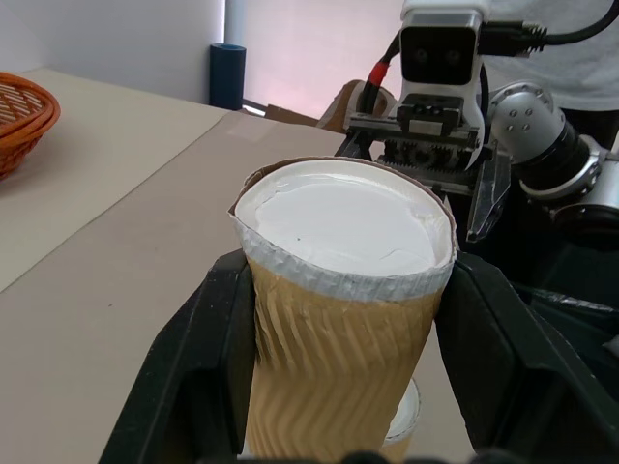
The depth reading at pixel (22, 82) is 48.9 centimetres.
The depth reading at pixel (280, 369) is 8.0 centimetres.
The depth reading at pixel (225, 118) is 68.6 centimetres.
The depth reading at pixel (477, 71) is 22.4 centimetres.
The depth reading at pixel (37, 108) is 47.5 centimetres.
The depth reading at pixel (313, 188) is 10.1 centimetres.
